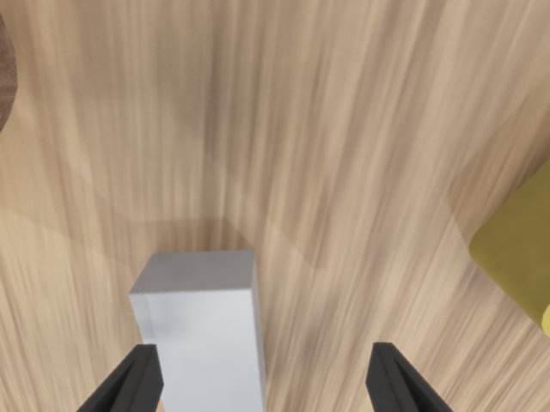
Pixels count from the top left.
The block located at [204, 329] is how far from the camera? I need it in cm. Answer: About 10.5 centimetres
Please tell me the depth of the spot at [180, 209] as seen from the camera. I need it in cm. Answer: About 11.2 centimetres
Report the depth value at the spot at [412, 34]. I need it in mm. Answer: About 89 millimetres
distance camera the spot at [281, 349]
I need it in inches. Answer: About 5.6 inches
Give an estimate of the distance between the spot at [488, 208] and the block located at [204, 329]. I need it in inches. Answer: About 4.3 inches
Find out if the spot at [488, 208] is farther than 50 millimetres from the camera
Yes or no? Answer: Yes
